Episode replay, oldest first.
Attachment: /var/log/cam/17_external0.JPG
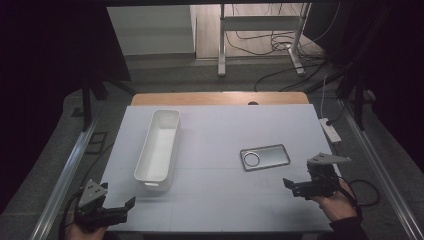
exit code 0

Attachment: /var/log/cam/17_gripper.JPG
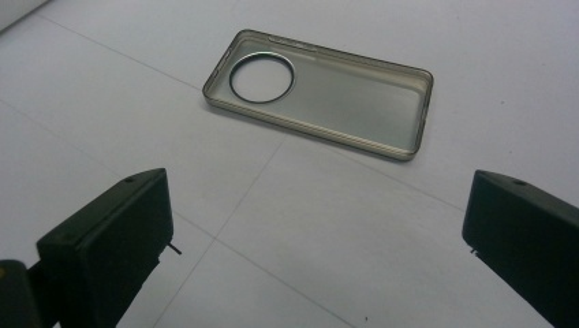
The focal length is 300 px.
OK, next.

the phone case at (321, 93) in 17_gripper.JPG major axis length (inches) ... 7
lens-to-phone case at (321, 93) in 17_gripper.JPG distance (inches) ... 9
